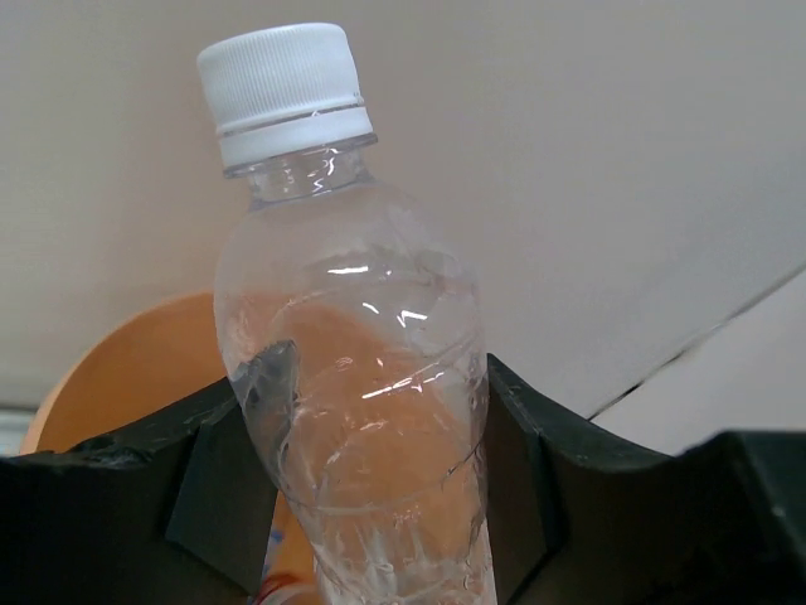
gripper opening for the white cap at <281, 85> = 0.030m
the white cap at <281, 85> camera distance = 0.094m
